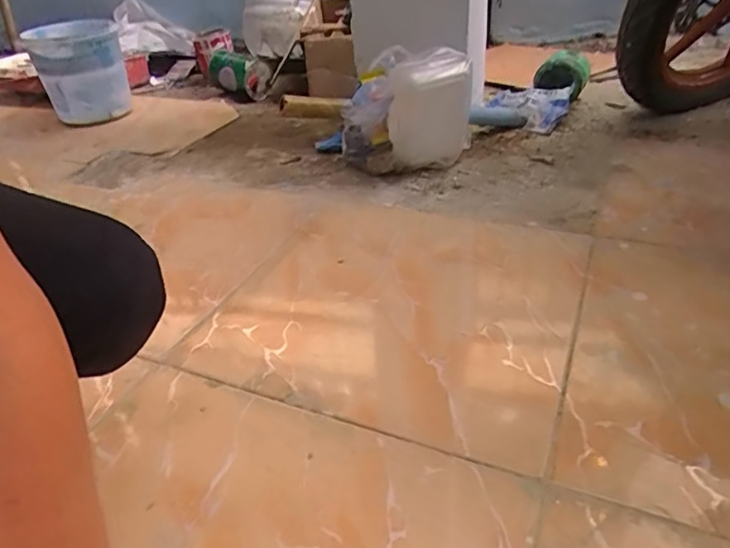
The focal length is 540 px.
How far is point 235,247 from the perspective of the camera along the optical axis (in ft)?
2.594

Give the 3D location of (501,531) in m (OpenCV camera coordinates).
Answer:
(0.103, 0.195, 0.409)

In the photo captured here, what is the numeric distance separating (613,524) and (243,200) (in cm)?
71.4

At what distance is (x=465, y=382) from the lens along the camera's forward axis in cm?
55.2

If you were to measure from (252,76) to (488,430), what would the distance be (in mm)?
1180

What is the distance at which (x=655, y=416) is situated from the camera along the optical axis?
1.572ft

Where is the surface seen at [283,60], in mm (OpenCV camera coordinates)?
(-215, -563, 1433)

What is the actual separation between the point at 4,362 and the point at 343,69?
1.186 metres

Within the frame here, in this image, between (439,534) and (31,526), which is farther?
(439,534)

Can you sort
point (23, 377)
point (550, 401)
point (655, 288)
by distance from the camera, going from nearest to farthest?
point (23, 377) → point (550, 401) → point (655, 288)

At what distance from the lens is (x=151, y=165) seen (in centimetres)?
108.4

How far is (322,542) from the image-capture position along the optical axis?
0.411m

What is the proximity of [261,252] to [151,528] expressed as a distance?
400 millimetres

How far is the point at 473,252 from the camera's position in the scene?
0.754 metres

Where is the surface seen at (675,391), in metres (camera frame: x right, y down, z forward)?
(0.291, 0.110, 0.508)

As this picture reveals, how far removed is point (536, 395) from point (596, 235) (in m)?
0.321

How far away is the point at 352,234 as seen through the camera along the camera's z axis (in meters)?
0.785

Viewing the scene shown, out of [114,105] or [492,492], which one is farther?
[114,105]

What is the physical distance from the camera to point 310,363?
0.577 m

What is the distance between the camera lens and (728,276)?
0.658 metres

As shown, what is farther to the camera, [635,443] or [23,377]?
[635,443]

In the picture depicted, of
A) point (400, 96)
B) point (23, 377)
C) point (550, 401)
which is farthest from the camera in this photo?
point (400, 96)

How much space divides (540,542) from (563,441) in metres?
0.094
